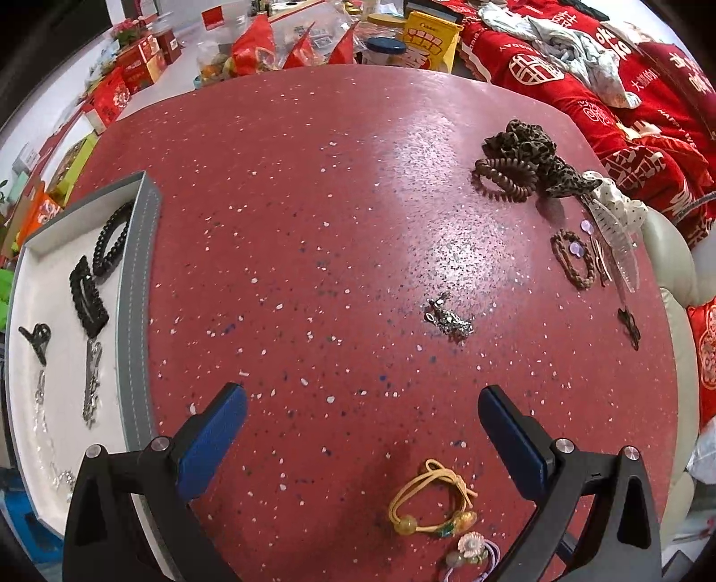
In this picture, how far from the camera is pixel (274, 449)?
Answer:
13.5 cm
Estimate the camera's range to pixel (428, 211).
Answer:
19.0 cm
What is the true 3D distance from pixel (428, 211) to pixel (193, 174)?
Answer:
19.6 cm
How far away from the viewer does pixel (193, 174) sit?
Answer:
18.4 cm
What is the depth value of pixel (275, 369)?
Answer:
14.8 cm
